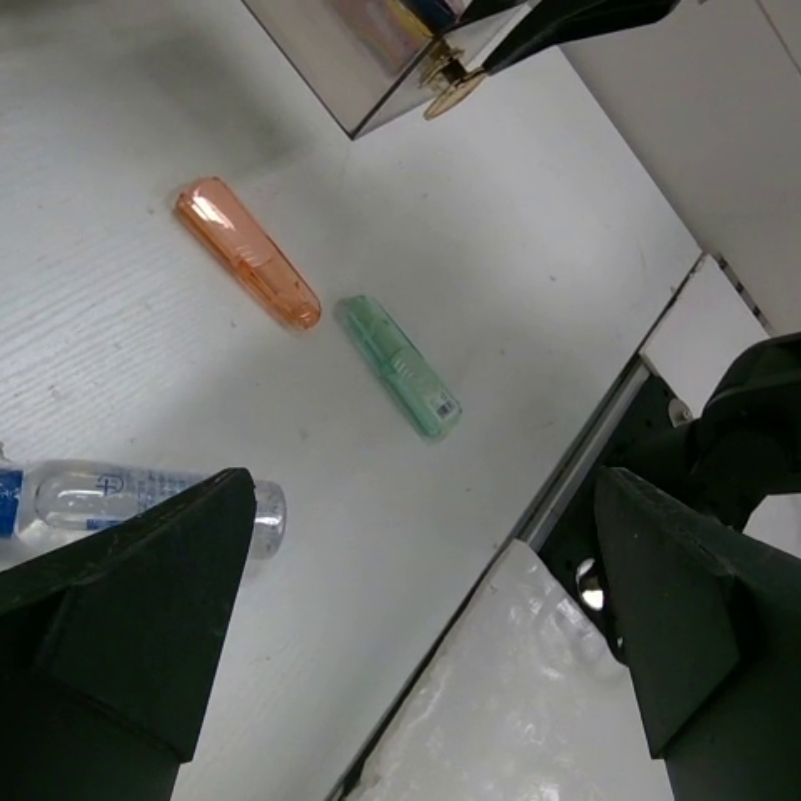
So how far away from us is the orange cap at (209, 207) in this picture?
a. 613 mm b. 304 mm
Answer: b.
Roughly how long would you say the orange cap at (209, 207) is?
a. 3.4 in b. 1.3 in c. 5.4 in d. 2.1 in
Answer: a.
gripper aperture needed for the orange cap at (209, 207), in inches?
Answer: 1.0 in
